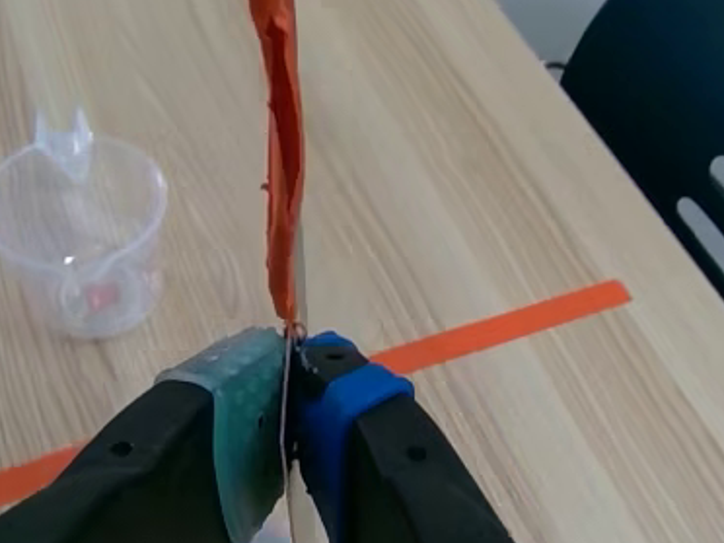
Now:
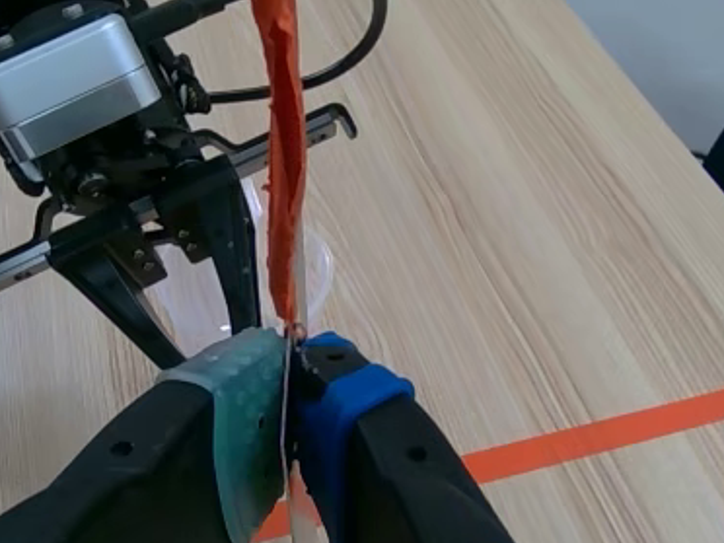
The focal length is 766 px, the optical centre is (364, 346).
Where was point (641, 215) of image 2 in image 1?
[492, 126]
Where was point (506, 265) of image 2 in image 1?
[359, 182]
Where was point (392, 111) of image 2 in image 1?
[243, 26]
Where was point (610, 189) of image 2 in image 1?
[463, 101]
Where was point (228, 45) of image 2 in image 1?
out of view
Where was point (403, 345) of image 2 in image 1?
[255, 266]
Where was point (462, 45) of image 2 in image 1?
out of view
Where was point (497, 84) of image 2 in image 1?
out of view
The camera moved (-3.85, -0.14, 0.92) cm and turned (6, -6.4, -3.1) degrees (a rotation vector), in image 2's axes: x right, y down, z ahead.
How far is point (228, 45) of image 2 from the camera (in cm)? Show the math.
In image 1: out of view, so can't triangulate
Estimated depth ≈ 67.3 cm
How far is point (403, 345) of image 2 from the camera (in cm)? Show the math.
In image 1: (255, 266)
Lens distortion: small
Without the rotation = (255, 266) rotated by (-6, 6.4, 3.1) degrees = (344, 344)
Disparity in x = 344 - 403 = -59 px
Pixels from centre = 344 - 364 = -20 px
Depth = (focal length × move right - pixels from centre × move ahead) / disparity = (766 × (-3.85) - (-20) × 0.92) / (-59) = (-2949.1 - (-18.4)) / (-59) = -2930.7 / (-59) = 49.7 cm
